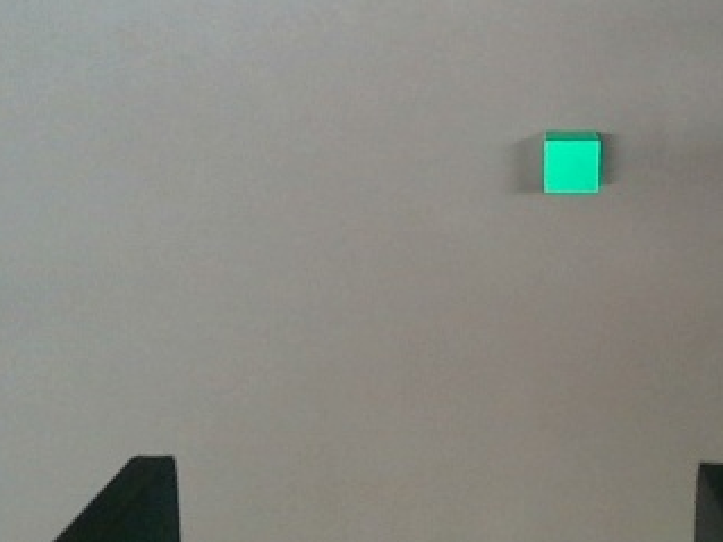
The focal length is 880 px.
Query: Is it more than 12 in from the camera to the green cube @ 572,166? Write 1 for yes and 0 for no.
Result: 1
Query: Find the depth of pixel 370,350.
Result: 25.2 in.
Query: Any idea how far the green cube @ 572,166 is from pixel 259,55?
Result: Around 8.5 in.
